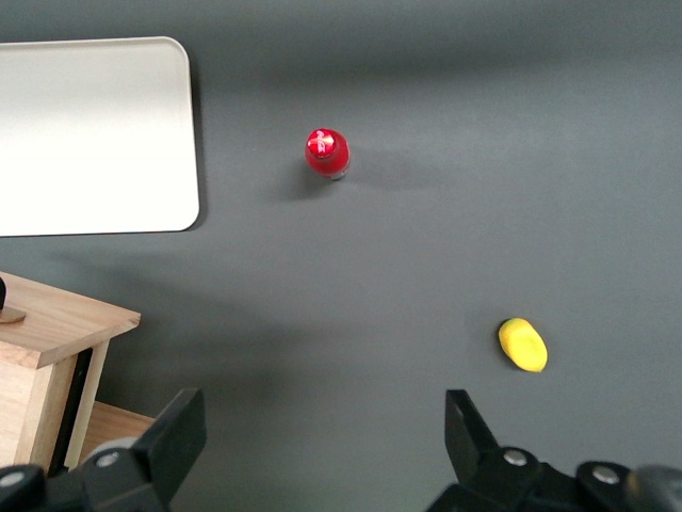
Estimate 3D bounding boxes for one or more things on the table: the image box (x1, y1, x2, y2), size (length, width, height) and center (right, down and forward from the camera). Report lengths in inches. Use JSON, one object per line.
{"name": "red bottle", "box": [305, 128, 350, 180], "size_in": [1.9, 1.6, 7.6], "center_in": [-0.6, -4.7, 20.1]}
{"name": "yellow lemon", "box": [499, 318, 548, 372], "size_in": [3.0, 2.0, 1.9], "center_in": [10.4, 5.1, 23.7]}

